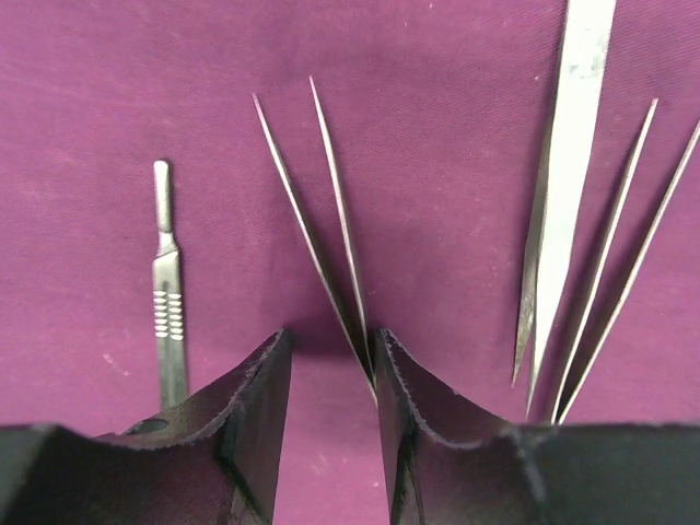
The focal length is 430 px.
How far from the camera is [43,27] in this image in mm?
108

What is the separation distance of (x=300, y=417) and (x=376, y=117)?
117 millimetres

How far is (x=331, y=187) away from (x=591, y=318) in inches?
3.67

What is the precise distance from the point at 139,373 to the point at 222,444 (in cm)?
11.4

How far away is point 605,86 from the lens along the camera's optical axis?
10.5cm

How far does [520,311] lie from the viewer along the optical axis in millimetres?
137

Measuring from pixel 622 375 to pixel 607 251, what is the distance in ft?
0.172

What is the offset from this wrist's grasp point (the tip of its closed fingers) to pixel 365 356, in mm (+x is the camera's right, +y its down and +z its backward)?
(11, 7, -3)

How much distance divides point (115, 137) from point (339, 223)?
2.70 inches

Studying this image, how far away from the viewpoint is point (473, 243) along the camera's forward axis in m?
0.128

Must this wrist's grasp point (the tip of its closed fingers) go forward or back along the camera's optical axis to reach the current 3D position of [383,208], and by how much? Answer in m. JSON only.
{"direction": "back", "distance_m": 0.023}

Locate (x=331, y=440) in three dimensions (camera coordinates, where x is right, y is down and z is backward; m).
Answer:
(-0.010, 0.071, -0.173)

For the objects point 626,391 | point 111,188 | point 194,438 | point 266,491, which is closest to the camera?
point 194,438

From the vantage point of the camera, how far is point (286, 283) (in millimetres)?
140

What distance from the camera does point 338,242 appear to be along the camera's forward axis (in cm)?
13.1

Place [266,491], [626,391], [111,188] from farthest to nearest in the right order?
[626,391] > [111,188] > [266,491]

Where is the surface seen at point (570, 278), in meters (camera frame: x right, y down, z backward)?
(0.066, 0.004, -0.130)

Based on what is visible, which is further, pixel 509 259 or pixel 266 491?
pixel 509 259

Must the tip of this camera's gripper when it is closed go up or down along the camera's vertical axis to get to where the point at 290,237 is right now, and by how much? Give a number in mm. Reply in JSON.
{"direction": "up", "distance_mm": 33}

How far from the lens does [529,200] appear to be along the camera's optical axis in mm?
120

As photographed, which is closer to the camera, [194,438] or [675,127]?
[194,438]

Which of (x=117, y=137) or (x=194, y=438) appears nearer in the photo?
(x=194, y=438)

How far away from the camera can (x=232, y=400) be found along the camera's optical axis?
0.087 metres

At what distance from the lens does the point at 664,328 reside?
0.137 m

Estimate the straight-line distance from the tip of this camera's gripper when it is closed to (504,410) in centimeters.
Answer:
7.1

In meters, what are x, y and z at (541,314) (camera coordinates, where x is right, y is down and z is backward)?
(0.059, 0.015, -0.136)

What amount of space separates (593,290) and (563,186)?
0.036 meters
